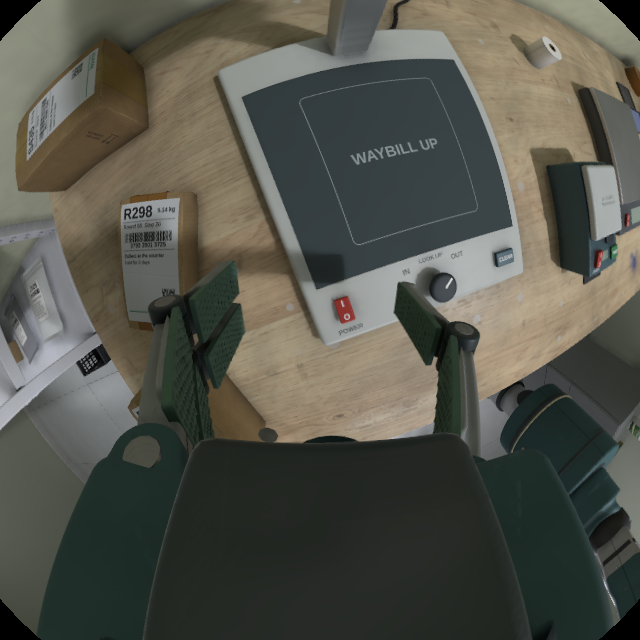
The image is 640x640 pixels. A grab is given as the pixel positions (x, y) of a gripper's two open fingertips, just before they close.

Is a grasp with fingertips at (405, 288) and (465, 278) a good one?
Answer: Yes

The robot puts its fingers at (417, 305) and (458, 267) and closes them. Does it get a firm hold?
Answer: Yes

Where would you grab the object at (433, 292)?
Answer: [[426, 306], [447, 262]]

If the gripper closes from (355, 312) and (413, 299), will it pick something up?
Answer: No

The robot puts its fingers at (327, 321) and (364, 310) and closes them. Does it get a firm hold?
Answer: Yes

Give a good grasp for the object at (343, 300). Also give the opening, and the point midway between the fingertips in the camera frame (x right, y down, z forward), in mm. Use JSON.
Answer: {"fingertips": [[328, 316], [360, 300]], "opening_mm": 37, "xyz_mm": [25, -12, 260]}

